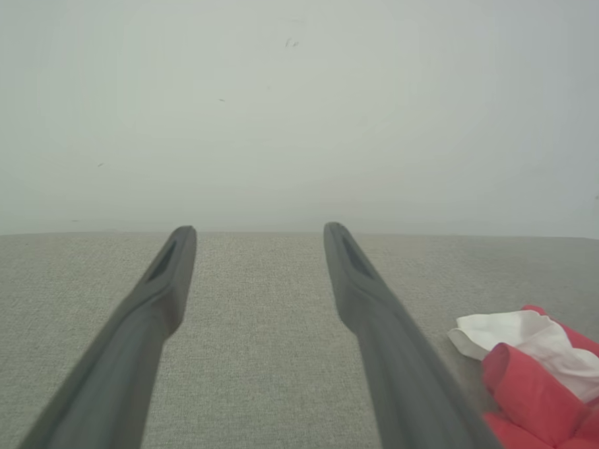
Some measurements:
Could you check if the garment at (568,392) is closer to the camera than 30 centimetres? Yes.
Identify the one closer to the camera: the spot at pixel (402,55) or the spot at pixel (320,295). spot at pixel (320,295)
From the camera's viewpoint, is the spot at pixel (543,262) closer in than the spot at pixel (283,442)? No.
